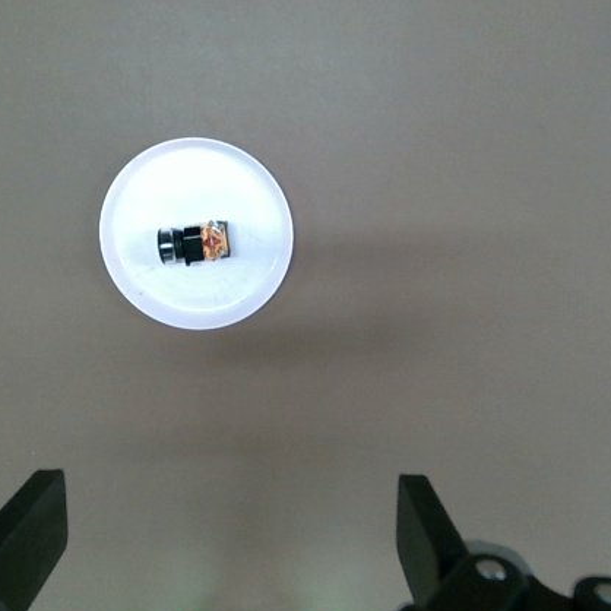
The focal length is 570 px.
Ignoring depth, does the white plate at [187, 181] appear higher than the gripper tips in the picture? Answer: yes
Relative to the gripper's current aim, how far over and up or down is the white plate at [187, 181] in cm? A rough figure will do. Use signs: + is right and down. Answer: [-7, -11]
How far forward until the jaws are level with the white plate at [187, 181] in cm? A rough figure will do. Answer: 39
